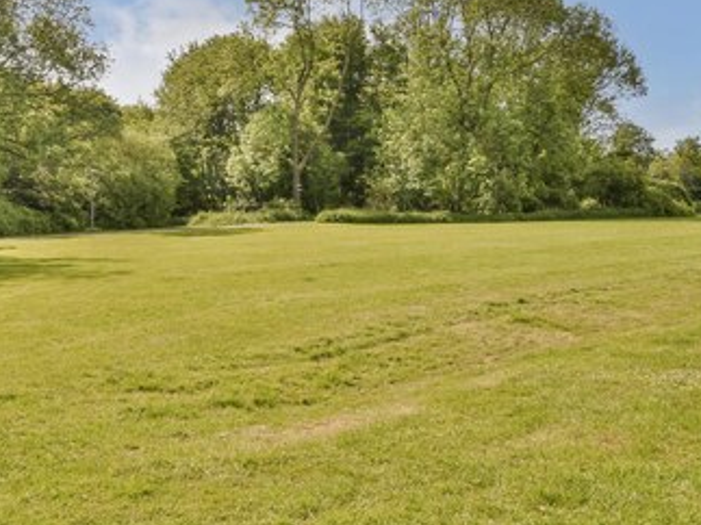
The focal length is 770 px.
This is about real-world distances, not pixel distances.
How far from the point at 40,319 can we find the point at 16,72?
1303 inches

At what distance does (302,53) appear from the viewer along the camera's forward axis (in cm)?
4597

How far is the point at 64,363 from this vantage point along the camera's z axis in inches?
315

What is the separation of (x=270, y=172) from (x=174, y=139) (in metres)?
9.40

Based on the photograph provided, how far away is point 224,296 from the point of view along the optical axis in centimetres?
1217

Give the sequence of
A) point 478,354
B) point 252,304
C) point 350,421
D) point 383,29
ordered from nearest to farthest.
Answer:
point 350,421 < point 478,354 < point 252,304 < point 383,29

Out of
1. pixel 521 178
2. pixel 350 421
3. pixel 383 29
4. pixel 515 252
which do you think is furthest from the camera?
pixel 383 29

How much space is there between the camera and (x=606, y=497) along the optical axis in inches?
217

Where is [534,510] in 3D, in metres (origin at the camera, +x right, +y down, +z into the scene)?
(1.17, 1.60, 5.29)

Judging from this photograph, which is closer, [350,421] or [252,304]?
[350,421]

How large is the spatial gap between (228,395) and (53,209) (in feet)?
113

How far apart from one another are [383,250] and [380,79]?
1404 inches

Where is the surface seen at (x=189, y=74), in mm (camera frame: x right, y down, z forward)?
(-11665, -13654, 54389)

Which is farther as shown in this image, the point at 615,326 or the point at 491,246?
the point at 491,246

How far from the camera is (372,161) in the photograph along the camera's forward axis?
54.2 m

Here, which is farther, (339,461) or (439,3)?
(439,3)

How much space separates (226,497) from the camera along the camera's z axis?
5.23 meters

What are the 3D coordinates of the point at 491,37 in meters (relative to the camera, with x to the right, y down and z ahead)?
(8.03, -13.02, 45.20)

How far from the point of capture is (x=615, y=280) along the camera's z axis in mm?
14069

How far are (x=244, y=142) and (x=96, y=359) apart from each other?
4237cm

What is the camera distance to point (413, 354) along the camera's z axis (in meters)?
9.18

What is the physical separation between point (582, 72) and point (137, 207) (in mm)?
28471

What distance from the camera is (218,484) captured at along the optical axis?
17.9 feet
